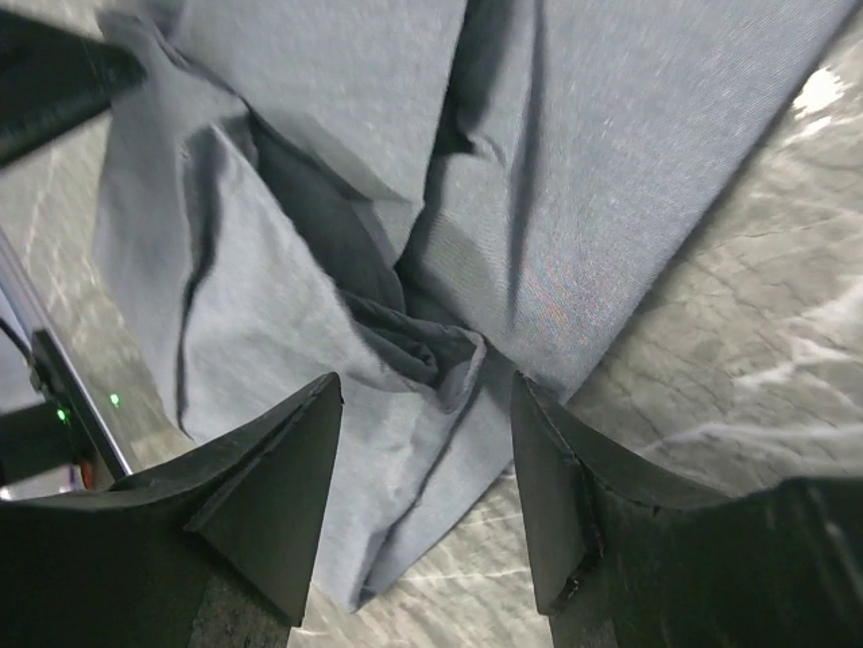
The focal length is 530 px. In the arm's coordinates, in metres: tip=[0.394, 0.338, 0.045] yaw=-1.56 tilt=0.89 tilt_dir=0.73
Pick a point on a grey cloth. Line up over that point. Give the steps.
Grey cloth: at (409, 196)
Spot straight below the gripper: (423, 386)
Error right in the picture ≈ -0.012 m
Error up in the picture ≈ 0.052 m
Picture right, in the arm's axes = (cos(yaw), sin(yaw)) = (cos(-1.56), sin(-1.56)) = (0.011, -1.000)
Picture up, in the arm's axes = (-sin(yaw), cos(yaw)) = (1.000, 0.011)
Move = error right × picture right + error up × picture up = -0.012 × (0.011, -1.000) + 0.052 × (1.000, 0.011) = (0.052, 0.013) m
New position = tip + move = (0.394, 0.338) + (0.052, 0.013) = (0.446, 0.351) m
Length of the move = √(0.052² + 0.013²) = 0.054 m
Lined up to begin with (within 0.02 m)? 0.054 ≥ 0.02, so no
